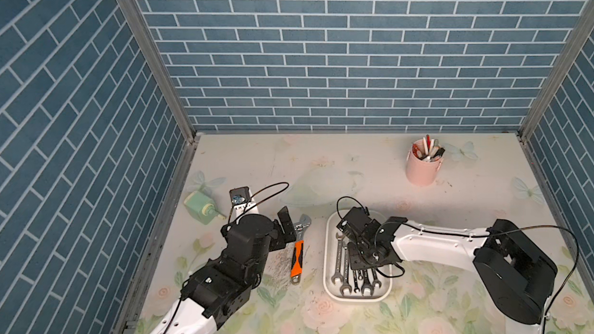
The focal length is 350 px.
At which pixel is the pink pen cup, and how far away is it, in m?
(421, 170), 1.036 m
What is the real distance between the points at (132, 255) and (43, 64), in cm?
51.5
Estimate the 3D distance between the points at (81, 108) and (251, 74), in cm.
45.5
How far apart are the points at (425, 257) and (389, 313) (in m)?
0.310
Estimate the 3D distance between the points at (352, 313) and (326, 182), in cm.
40.2
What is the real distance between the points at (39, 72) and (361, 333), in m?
0.840
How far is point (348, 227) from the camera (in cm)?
74.6
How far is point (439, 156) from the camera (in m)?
1.016
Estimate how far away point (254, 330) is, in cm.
82.5
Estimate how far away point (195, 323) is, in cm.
49.8
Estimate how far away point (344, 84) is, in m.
1.115
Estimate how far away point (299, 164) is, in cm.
114.5
